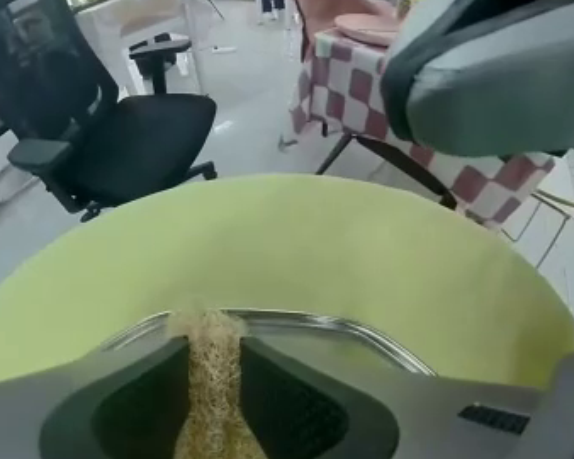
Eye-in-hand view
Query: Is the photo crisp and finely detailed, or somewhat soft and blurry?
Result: The photo is somewhat soft and blurry, with little fine detail.
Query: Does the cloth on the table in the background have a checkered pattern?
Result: Yes, it does.
Query: Is the surface at (231, 167) nearer than 200 centimetres to the camera or not? Write 1 for yes and 0 for no.
Result: 1
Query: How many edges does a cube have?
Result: Twelve edges
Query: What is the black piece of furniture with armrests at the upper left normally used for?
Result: It is normally used for sitting, such as while working at a desk.
